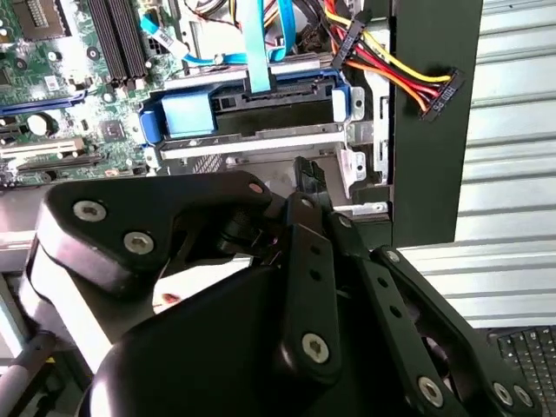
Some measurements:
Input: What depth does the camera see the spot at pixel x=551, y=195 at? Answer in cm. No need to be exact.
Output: 36 centimeters
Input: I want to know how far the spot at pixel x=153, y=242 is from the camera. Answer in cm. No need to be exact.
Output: 8 centimeters
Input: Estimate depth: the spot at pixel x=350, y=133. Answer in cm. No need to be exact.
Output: 19 centimeters
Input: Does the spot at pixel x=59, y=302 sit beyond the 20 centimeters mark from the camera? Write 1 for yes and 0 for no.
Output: 0
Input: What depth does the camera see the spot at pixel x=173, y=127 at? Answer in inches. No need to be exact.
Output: 8 inches
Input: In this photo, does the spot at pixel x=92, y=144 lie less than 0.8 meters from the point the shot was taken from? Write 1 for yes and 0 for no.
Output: 1
